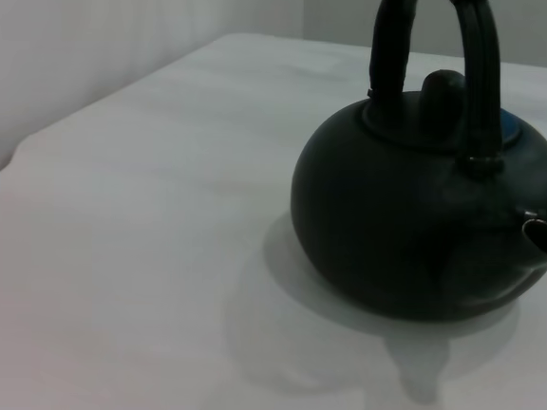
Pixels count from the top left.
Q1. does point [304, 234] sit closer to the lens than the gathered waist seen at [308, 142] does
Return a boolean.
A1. I can't see the gathered waist here.

